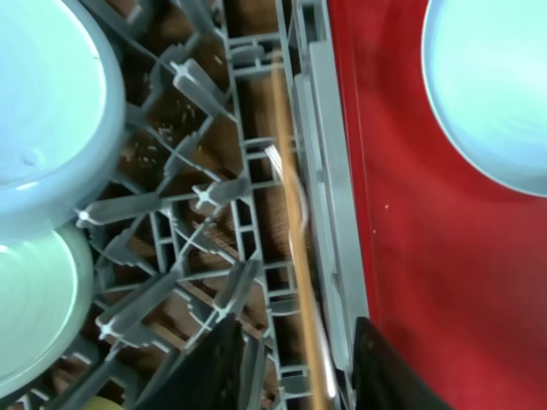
- To slide the bowl @ <30, 90> away from the centre of the photo, which side of it should you push on, right or left?
= right
- Would the horizontal pixel coordinate of the centre be larger than that of the white plate @ <13, 290>?
= yes
